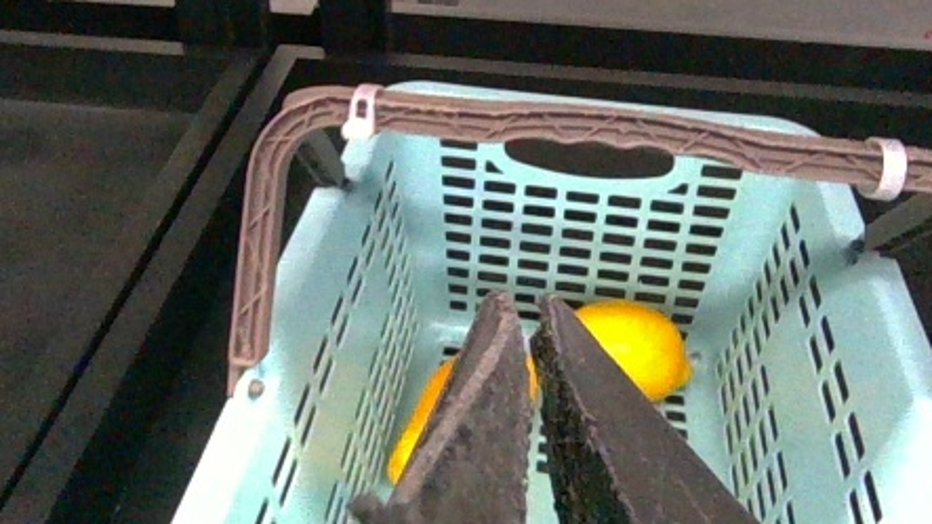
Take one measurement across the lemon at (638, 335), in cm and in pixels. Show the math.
Real size ~ 6.9 cm
Opposite edges: (608, 301), (682, 385)
Apparent size = sqrt((682 - 608)**2 + (385 - 301)**2) = 112 px
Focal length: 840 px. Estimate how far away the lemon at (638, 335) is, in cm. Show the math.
Depth = focal length * real size / apparent size = 840 * 6.9 / 112 = 51.8 cm
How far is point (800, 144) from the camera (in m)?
0.297
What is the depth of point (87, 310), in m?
0.553
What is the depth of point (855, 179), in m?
0.297
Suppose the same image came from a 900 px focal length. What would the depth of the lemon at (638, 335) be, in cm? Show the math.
Depth = focal length * real size / apparent size = 900 * 6.9 / 112 = 55.4 cm
